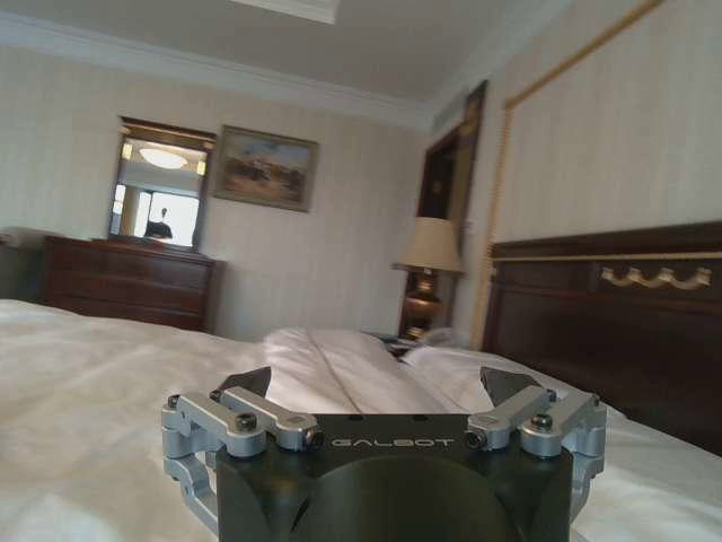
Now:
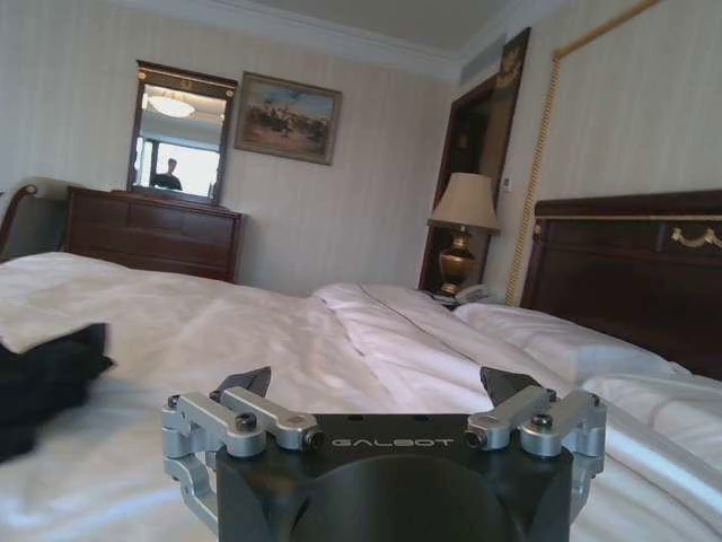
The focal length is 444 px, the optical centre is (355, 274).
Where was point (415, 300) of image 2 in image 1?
[357, 344]
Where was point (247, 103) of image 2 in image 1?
[226, 154]
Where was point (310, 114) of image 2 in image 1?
[287, 164]
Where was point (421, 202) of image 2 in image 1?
[396, 247]
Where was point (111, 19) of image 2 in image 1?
[98, 80]
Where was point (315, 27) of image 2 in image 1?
[292, 83]
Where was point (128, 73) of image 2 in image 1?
[110, 129]
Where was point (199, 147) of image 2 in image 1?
[178, 196]
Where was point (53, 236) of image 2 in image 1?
[30, 284]
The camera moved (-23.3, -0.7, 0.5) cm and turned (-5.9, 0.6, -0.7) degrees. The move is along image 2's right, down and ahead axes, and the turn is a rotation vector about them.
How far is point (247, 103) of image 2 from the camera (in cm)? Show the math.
In image 1: (226, 154)
Lens distortion: small
Corrected for the turn = (226, 154) rotated by (5.9, -0.6, 0.7) degrees = (218, 101)
Parallax in x = 218 - 247 = -29 px
Pixels from centre = 218 - 355 = -137 px
Depth = (focal length * move right - pixels from centre * move ahead) / parallax = (444 * (-23.3) - (-137) * 0.5) / (-29) = (-10345.2 - (-68.5)) / (-29) = -10276.7 / (-29) = 354.4 cm
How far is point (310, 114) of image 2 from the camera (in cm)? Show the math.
In image 1: (287, 164)
Lens distortion: small
Corrected for the turn = (287, 164) rotated by (5.9, -0.6, 0.7) degrees = (282, 113)
Parallax in x = 282 - 310 = -28 px
Pixels from centre = 282 - 355 = -73 px
Depth = (focal length * move right - pixels from centre * move ahead) / parallax = (444 * (-23.3) - (-73) * 0.5) / (-28) = (-10345.2 - (-36.5)) / (-28) = -10308.7 / (-28) = 368.2 cm
